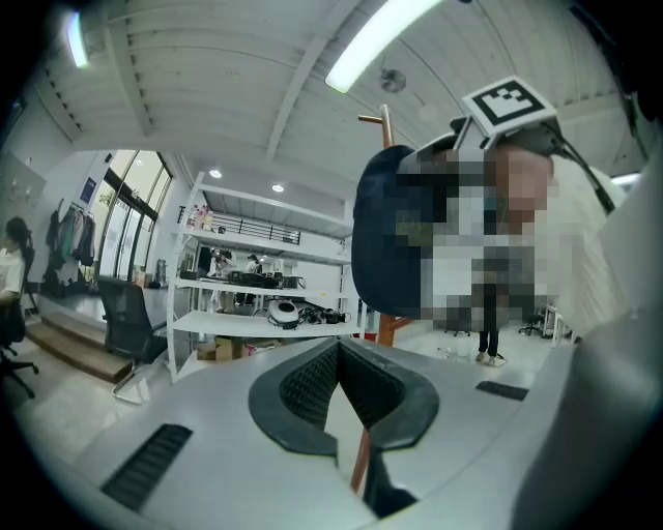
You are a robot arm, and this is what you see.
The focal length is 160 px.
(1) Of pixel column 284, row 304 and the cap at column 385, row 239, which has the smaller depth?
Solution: The cap at column 385, row 239.
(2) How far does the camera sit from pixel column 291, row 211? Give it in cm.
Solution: 150.8 centimeters.
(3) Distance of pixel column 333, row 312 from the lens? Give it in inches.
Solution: 78.9 inches.
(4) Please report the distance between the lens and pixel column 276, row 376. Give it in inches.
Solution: 2.4 inches.
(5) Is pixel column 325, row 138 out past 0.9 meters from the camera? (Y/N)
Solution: Y.
